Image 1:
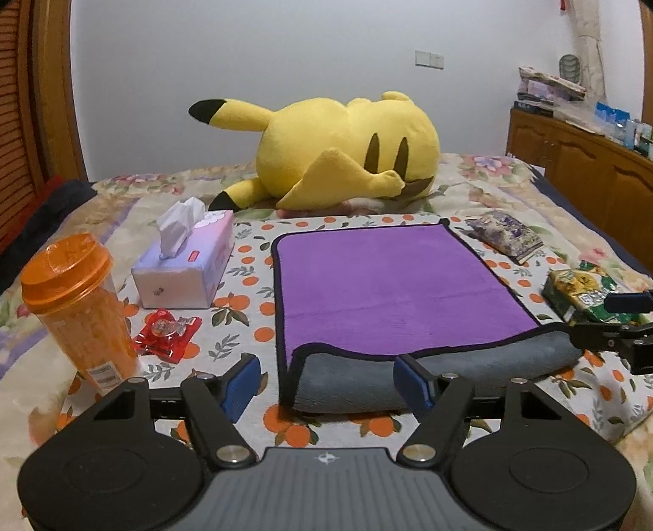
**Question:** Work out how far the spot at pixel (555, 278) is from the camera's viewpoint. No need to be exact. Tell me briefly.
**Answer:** About 33 centimetres from the camera.

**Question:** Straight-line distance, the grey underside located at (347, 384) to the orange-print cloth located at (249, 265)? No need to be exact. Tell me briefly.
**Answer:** Straight line: 24 centimetres.

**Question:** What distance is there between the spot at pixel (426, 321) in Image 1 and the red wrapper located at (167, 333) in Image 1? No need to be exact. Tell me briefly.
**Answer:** Roughly 27 centimetres.

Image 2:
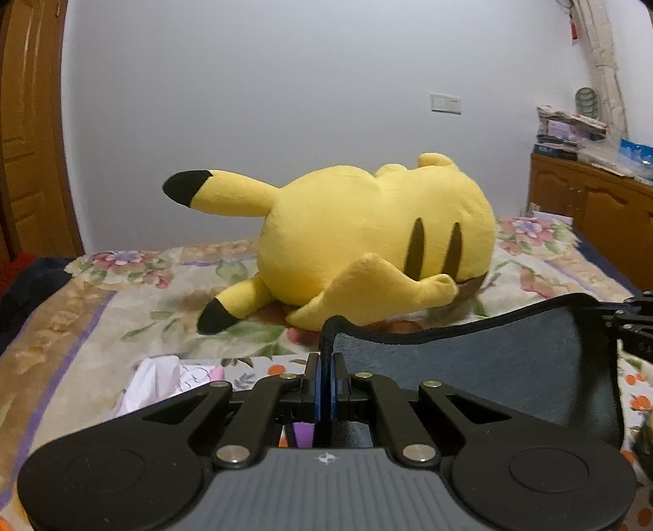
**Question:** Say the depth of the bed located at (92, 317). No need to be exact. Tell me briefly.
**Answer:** Around 44 centimetres.

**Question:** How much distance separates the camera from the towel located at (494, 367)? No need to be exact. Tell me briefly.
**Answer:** Estimated at 21 centimetres.

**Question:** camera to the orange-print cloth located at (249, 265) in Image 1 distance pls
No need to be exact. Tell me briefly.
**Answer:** Looks like 41 centimetres.

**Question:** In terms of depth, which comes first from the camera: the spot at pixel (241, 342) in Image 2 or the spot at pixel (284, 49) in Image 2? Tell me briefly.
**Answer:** It's the spot at pixel (241, 342) in Image 2.

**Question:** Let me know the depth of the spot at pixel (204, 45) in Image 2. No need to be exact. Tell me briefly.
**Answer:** Roughly 112 centimetres from the viewpoint.

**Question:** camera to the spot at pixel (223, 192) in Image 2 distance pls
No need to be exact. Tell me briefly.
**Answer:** That's 41 centimetres.

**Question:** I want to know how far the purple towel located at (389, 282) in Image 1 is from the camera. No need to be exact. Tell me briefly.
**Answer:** I'd estimate 37 centimetres.

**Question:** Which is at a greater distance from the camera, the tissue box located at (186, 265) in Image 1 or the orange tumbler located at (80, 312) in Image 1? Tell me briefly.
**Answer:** The tissue box, I'd say.

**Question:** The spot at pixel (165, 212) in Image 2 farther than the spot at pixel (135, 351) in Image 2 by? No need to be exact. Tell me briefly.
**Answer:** The spot at pixel (165, 212) in Image 2 is farther by 101 centimetres.

